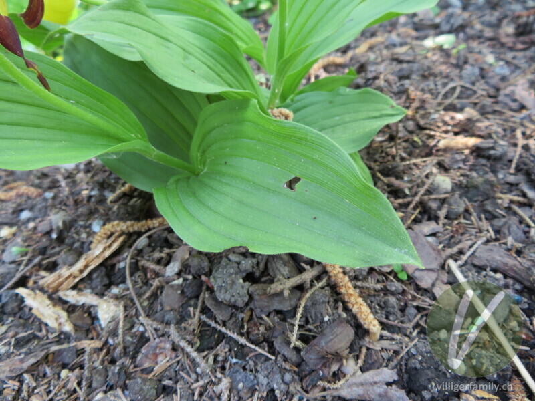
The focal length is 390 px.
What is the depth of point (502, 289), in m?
0.198
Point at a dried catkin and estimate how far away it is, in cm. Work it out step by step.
Position in the image: (354, 300)
Edge pixels: (328, 263), (378, 337)
Size in the image = sqrt((378 - 328)^2 + (337 - 263)^2) = 89 px
True size: about 4.4 cm
Distance = focal length * true size / size in the image = 390 * 4.4 / 89 = 19.3 cm
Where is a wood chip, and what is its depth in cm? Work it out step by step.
Position in the image: (81, 265)
Edge pixels: (47, 289), (125, 236)
Size in the image = sqrt((125 - 47)^2 + (289 - 236)^2) = 94 px
True size: about 5.3 cm
Distance = focal length * true size / size in the image = 390 * 5.3 / 94 = 22.0 cm
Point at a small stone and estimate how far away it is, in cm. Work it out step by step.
Position in the image: (231, 283)
Edge pixels: (223, 258), (239, 306)
Size in the image = sqrt((239 - 223)^2 + (306 - 258)^2) = 51 px
True size: about 2.5 cm
Distance = focal length * true size / size in the image = 390 * 2.5 / 51 = 19.1 cm
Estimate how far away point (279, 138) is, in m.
0.176
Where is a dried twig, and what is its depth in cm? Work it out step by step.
Position in the image: (129, 277)
Edge pixels: (140, 236), (150, 338)
Size in the image = sqrt((150 - 140)^2 + (338 - 236)^2) = 102 px
True size: about 5.3 cm
Distance = focal length * true size / size in the image = 390 * 5.3 / 102 = 20.3 cm
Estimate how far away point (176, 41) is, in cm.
19.1
